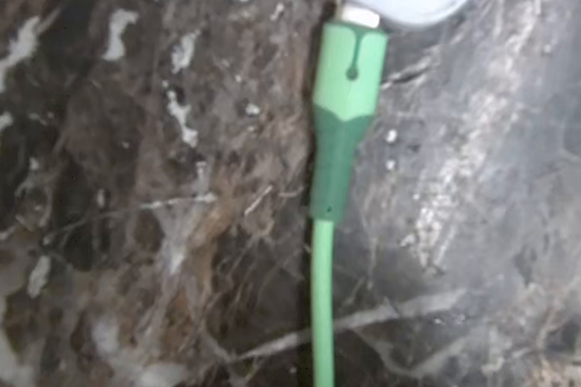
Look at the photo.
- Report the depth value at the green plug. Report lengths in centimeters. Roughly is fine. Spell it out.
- Eight centimetres
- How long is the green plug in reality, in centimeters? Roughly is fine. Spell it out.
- Three centimetres
